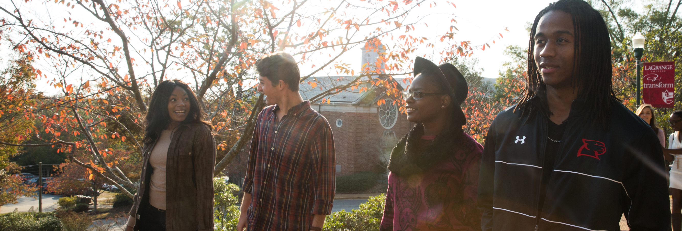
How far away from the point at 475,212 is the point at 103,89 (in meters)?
4.82

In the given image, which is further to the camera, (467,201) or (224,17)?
(224,17)

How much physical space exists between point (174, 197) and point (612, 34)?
1211 inches

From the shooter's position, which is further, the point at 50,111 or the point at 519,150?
the point at 50,111

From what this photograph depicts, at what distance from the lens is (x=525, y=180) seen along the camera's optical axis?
4.75 feet

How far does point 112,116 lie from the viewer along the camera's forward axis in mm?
5496

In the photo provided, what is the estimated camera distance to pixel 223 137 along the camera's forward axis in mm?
11891

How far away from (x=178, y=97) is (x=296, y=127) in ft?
4.30

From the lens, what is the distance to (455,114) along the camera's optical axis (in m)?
2.19

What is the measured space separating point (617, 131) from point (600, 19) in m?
0.46

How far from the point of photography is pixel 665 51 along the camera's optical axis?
14.9 meters

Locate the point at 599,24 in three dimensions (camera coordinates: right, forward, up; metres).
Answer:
(0.99, 1.44, 0.35)

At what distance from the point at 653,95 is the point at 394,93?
6593 mm

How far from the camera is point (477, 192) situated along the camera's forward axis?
71.7 inches

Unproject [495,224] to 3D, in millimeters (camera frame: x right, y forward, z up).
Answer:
(633, 1540, -445)

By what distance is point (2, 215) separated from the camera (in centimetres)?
1007

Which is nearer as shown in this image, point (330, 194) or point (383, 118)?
point (330, 194)

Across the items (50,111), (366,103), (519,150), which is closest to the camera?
(519,150)

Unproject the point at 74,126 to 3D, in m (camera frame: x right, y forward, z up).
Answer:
(-4.02, 5.66, -0.17)

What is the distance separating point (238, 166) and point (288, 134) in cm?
2018

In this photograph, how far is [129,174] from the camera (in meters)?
20.2

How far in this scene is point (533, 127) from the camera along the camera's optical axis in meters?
1.52

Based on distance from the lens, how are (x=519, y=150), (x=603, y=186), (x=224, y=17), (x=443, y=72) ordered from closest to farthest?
(x=603, y=186) < (x=519, y=150) < (x=443, y=72) < (x=224, y=17)
